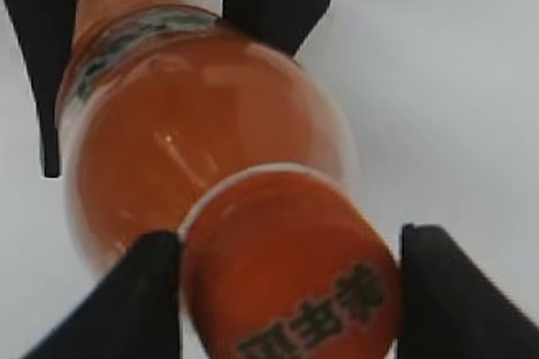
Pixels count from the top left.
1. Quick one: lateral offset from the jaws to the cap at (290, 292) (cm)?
From here, 0.1cm to the left.
